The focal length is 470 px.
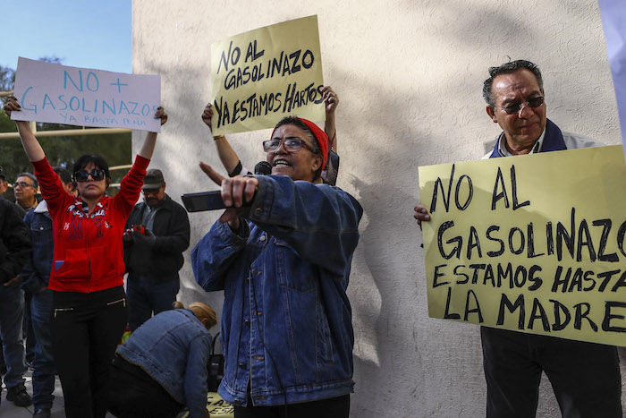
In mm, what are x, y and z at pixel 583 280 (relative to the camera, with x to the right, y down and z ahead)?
(923, 244, 1587)

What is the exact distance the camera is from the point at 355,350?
9.86 feet

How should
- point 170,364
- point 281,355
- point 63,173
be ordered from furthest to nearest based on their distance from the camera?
point 63,173 > point 170,364 > point 281,355

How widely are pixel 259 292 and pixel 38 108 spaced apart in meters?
2.07

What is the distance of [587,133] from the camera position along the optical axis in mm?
2168

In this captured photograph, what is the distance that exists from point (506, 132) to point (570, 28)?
2.75ft

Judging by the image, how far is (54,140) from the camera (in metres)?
18.0

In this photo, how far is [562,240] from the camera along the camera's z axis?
5.33ft

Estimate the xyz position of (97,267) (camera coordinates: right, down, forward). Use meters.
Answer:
(-1.31, 0.35, 2.83)

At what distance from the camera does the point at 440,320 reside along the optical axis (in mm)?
2584

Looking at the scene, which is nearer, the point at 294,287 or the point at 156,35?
the point at 294,287

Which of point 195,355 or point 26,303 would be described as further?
point 26,303

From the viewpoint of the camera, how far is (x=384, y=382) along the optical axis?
2.83 m

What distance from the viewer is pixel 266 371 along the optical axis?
154cm

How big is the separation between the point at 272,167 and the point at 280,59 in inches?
47.4

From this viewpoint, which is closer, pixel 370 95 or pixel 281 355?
pixel 281 355

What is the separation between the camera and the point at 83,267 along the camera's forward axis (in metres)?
2.79

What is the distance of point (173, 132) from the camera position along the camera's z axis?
451 centimetres

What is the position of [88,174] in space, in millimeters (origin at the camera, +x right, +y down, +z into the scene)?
(-1415, -214, 2926)

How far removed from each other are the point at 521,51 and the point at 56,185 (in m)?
2.77

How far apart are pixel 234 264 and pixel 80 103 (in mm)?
1869

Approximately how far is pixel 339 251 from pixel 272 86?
5.25 feet

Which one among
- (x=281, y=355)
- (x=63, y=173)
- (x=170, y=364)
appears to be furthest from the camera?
(x=63, y=173)
